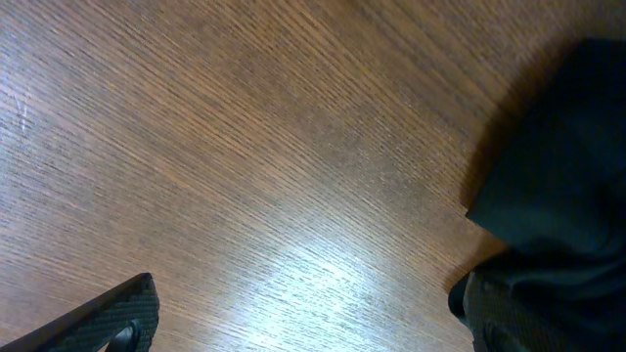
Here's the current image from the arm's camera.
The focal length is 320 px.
1. If we only count the gripper's forward direction, how far is the black fabric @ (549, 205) from the fingertips? (in inches) Number only.
2.8
2. How far do I shift left or right to line up with the black fabric? (in inches)
right by 4.9
